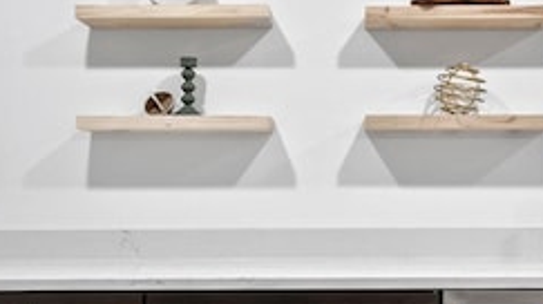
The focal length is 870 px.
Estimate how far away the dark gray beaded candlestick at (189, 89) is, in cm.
282.2
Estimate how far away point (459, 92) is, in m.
2.818
